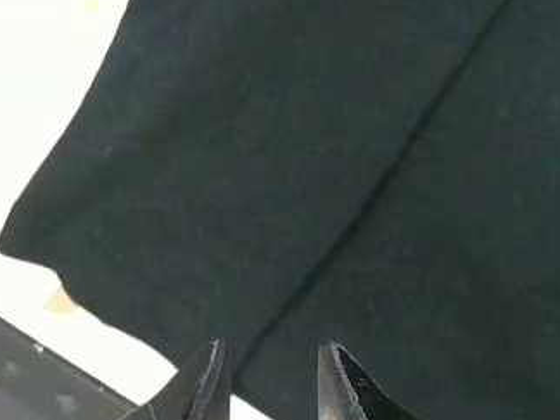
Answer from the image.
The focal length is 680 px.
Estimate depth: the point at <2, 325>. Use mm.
about 272 mm

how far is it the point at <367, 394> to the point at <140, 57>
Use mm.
about 156 mm

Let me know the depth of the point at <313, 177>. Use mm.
about 215 mm

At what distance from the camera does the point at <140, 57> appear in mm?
about 231 mm

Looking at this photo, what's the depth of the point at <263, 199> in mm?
about 222 mm

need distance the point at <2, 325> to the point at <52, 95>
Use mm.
about 96 mm

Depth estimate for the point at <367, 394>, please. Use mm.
about 111 mm

